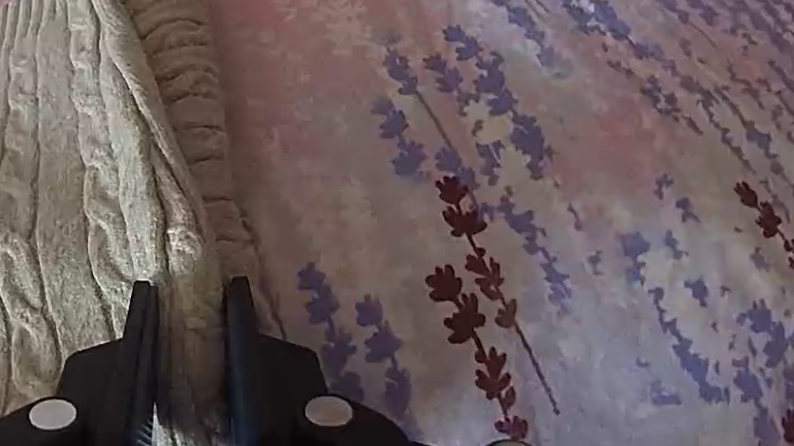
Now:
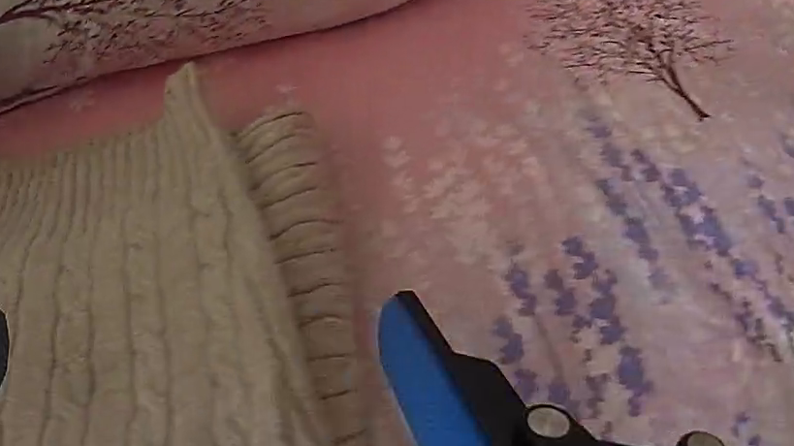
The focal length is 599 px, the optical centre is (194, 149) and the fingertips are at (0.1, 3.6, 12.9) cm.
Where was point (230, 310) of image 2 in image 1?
[99, 100]
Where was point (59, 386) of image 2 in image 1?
out of view
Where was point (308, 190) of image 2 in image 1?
out of view
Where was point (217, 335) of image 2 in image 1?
[87, 123]
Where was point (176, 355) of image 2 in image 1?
[46, 145]
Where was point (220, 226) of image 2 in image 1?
[91, 33]
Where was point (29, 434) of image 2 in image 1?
out of view
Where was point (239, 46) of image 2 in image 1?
out of view
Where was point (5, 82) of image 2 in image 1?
out of view
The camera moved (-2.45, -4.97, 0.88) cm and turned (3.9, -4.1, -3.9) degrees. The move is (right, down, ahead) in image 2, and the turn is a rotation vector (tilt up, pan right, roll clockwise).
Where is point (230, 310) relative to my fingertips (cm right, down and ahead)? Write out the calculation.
Match in image 1: (99, 100)
Lens distortion: small
Corrected for the turn = (99, 100) rotated by (-3.9, 4.1, 3.9) degrees = (145, 136)
Shift in y = 136 - 310 = -174 px
Pixels from centre = 136 - 149 = -13 px
Depth = (focal length * move down - pixels from centre * move ahead) / shift = (599 * (-4.97) - (-13) * 0.88) / (-174) = (-2977.03 - (-11.44)) / (-174) = -2965.59 / (-174) = 17.0 cm
Right of the camera = (x - centre x) * depth / focal length = (230 - 194) * 17.0 / 599 = 1.0 cm
Down from the camera = (y - centre y) * depth / focal length = (310 - 149) * 17.0 / 599 = 4.6 cm
From the fingertips = (right, down, depth) - fingertips = (1.0, 4.6, 17.0) - (0.1, 3.6, 12.9) = (0.9, 1.0, 4.1) cm
Would the fingertips close on that exact spot? no
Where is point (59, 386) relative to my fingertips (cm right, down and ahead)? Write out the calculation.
Match in image 1: out of view, so can't triangulate
Estimated depth: about 17.2 cm
Right of the camera: about -4.2 cm
Down from the camera: about 7.4 cm
From the fingertips = (right, down, depth) - fingertips = (-4.2, 7.4, 17.2) - (0.1, 3.6, 12.9) = (-4.3, 3.8, 4.3) cm
Would the fingertips close on that exact spot? no
